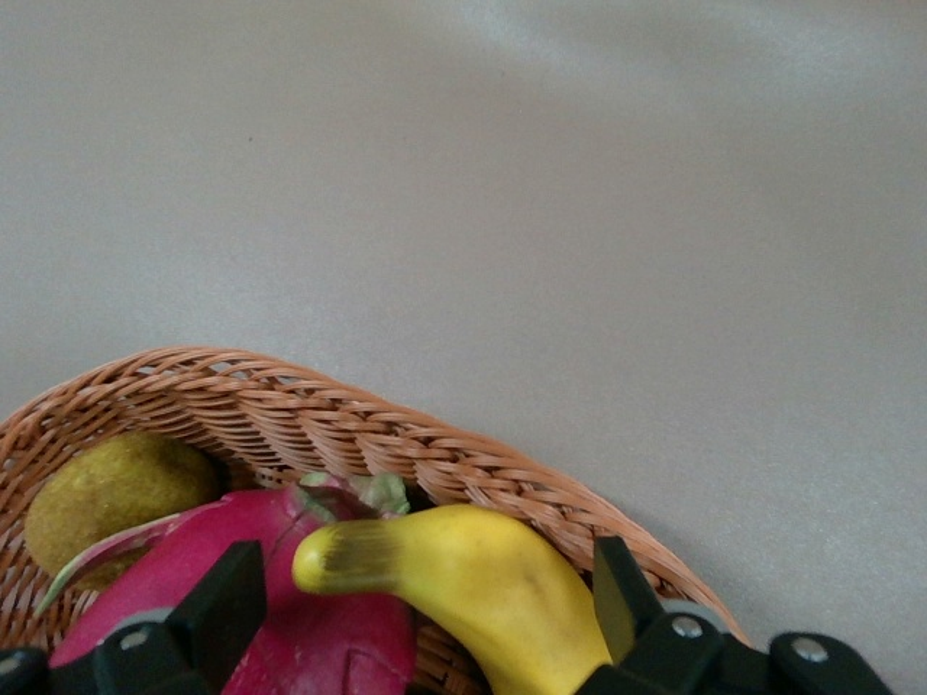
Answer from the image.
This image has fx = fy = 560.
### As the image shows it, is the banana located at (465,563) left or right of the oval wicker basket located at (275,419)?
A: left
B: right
B

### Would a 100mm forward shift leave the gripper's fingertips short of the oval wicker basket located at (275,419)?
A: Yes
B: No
B

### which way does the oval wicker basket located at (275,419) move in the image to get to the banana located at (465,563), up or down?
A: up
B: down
B

